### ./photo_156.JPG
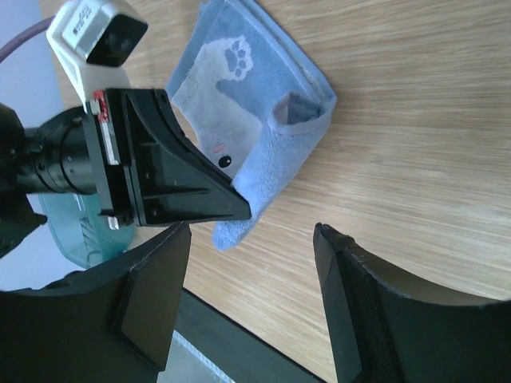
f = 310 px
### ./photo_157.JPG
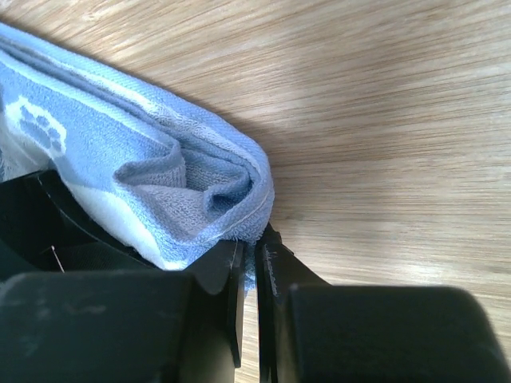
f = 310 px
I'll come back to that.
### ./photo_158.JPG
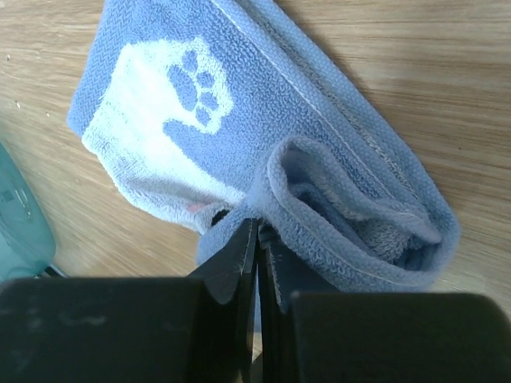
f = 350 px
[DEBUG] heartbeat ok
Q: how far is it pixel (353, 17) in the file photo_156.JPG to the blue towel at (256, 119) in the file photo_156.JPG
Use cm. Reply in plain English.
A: The estimated distance from the blue towel at (256, 119) in the file photo_156.JPG to pixel (353, 17) in the file photo_156.JPG is 11.0 centimeters.
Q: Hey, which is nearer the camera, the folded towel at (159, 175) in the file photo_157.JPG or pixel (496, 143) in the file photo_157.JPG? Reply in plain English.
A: Between the folded towel at (159, 175) in the file photo_157.JPG and pixel (496, 143) in the file photo_157.JPG, the one closer to the camera is pixel (496, 143) in the file photo_157.JPG.
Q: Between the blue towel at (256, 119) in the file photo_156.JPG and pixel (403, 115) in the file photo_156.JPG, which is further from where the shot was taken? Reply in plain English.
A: In terms of distance to the camera, between pixel (403, 115) in the file photo_156.JPG and the blue towel at (256, 119) in the file photo_156.JPG the larger belongs to the blue towel at (256, 119) in the file photo_156.JPG.
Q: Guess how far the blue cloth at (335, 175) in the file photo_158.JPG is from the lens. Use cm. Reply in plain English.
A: The depth of the blue cloth at (335, 175) in the file photo_158.JPG is 11.9 centimeters.
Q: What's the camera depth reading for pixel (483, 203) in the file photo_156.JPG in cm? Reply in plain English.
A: From where the picture was taken, pixel (483, 203) in the file photo_156.JPG is about 18.9 centimeters away.
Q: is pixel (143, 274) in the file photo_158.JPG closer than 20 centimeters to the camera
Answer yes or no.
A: No
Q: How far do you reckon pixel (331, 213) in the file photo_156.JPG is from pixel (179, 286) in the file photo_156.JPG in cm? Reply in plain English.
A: In the real scene, pixel (331, 213) in the file photo_156.JPG and pixel (179, 286) in the file photo_156.JPG are separated by 16.9 centimeters, point to point.
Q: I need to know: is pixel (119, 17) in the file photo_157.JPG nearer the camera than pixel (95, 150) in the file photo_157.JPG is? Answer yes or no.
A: Yes
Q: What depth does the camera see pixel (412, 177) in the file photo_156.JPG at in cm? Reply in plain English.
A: The camera sees pixel (412, 177) in the file photo_156.JPG at a depth of 21.4 centimeters.
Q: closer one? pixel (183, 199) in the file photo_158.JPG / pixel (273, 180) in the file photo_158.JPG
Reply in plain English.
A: Looking at pixel (183, 199) in the file photo_158.JPG and pixel (273, 180) in the file photo_158.JPG, what sits nearer the lens is pixel (273, 180) in the file photo_158.JPG.
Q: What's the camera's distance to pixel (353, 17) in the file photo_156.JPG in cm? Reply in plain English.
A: Along the camera's viewing axis, pixel (353, 17) in the file photo_156.JPG is 21.2 centimeters out.
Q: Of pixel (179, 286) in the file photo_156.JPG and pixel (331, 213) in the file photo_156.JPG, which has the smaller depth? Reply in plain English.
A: Between pixel (179, 286) in the file photo_156.JPG and pixel (331, 213) in the file photo_156.JPG, the one that comes first in depth is pixel (179, 286) in the file photo_156.JPG.
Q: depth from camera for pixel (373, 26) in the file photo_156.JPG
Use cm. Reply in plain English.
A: Pixel (373, 26) in the file photo_156.JPG sits 20.5 centimeters from the camera.
